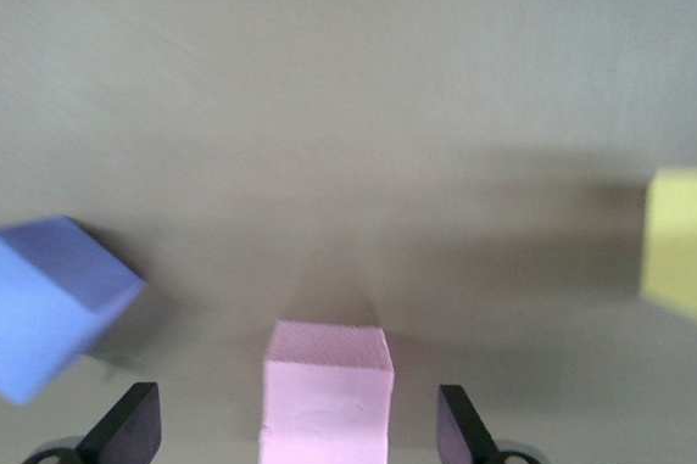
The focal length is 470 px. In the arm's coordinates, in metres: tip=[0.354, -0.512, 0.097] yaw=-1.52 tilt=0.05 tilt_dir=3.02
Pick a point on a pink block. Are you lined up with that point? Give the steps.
Pink block: pixel (328, 373)
Where the gripper would land: (308, 341)
Offset right in the picture ~ 0.010 m
Offset up in the picture ~ -0.008 m
Picture right, in the arm's axes = (cos(yaw), sin(yaw)) = (cos(-1.52), sin(-1.52)) = (0.051, -0.999)
Picture up, in the arm's axes = (-sin(yaw), cos(yaw)) = (0.999, 0.051)
Move = offset right * picture right + offset up * picture up = 0.010 * (0.051, -0.999) + (-0.008) * (0.999, 0.051) = (-0.007, -0.010) m
New position = tip + move = (0.354, -0.512) + (-0.007, -0.010) = (0.347, -0.522) m
Length of the move = sqrt((-0.007)**2 + (-0.010)**2) = 0.012 m
Lined up (within 0.02 m)? 0.012 < 0.02, so yes
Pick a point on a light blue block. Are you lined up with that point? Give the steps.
Light blue block: pixel (29, 297)
Where the gripper would land: (308, 341)
Offset right in the picture ~ -0.124 m
Offset up in the picture ~ 0.029 m
Picture right, in the arm's axes = (cos(yaw), sin(yaw)) = (cos(-1.52), sin(-1.52)) = (0.051, -0.999)
Picture up, in the arm's axes = (-sin(yaw), cos(yaw)) = (0.999, 0.051)
Move = offset right * picture right + offset up * picture up = -0.124 * (0.051, -0.999) + 0.029 * (0.999, 0.051) = (0.023, 0.125) m
New position = tip + move = (0.354, -0.512) + (0.023, 0.125) = (0.377, -0.387) m
Length of the move = sqrt(0.023**2 + 0.125**2) = 0.127 m
Lined up (within 0.02 m)? 0.127 >= 0.02, so no
